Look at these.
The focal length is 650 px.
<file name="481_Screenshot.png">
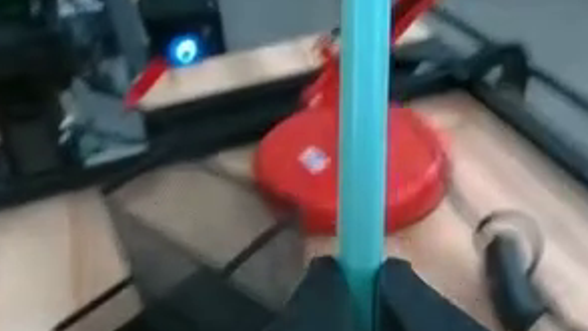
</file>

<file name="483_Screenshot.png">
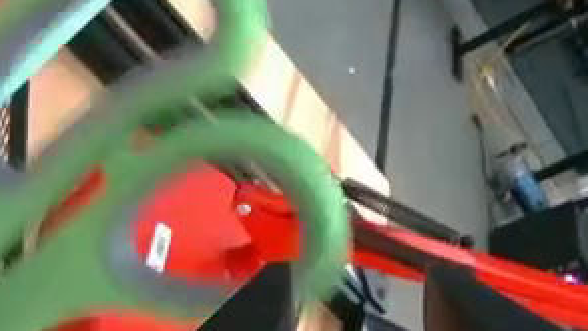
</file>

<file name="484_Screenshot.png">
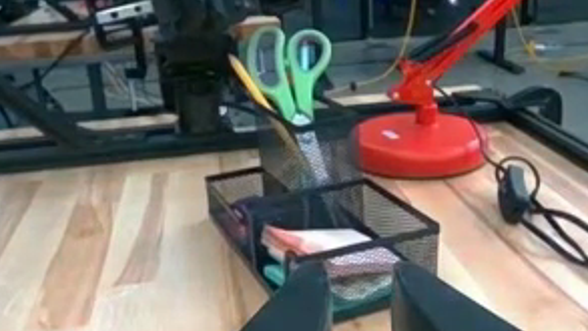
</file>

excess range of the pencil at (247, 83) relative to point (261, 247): 3.2 inches
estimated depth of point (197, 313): 17.2 inches
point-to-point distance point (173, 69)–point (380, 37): 160.4 inches
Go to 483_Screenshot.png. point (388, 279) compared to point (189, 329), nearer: point (189, 329)
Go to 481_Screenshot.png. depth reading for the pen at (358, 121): 3.8 inches
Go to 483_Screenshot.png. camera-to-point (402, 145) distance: 111.6 inches
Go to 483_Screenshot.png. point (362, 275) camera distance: 17.6 inches
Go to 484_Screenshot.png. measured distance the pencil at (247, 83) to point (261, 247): 6.0 inches
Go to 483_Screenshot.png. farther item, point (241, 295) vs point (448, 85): point (448, 85)
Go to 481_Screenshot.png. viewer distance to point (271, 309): 12.6 inches
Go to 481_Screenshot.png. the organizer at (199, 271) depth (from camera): 12.4 inches
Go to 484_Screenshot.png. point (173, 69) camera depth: 28.5 inches
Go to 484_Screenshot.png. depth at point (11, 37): 66.1 inches
